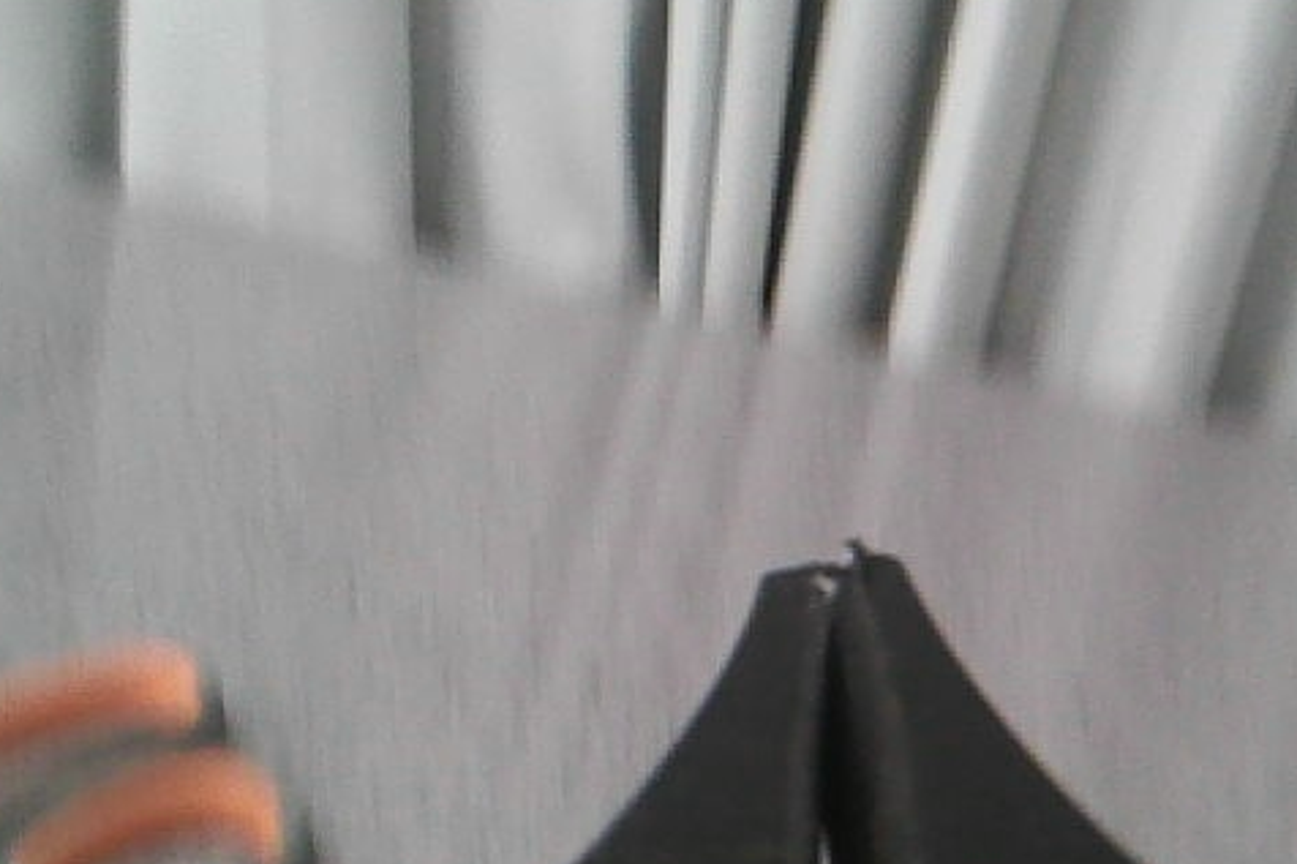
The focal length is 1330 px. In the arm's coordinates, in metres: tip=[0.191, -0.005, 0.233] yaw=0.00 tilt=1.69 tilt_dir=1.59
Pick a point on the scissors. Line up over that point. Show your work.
Scissors: pixel (102, 767)
Spot straight below the gripper: below the picture
Error right in the picture ≈ -0.124 m
Error up in the picture ≈ 0.125 m
Picture right, in the arm's axes = (cos(yaw), sin(yaw)) = (cos(0.00), sin(0.00)) = (1.000, 0.000)
Picture up, in the arm's axes = (-sin(yaw), cos(yaw)) = (0.000, 1.000)
Move = error right × picture right + error up × picture up = -0.124 × (1.000, 0.000) + 0.125 × (0.000, 1.000) = (-0.124, 0.125) m
Target = tip + move = (0.191, -0.005) + (-0.124, 0.125) = (0.067, 0.120) m
Length of the move = √((-0.124)² + 0.125²) = 0.176 m
Lined up to begin with (within 0.02 m)? 0.176 ≥ 0.02, so no
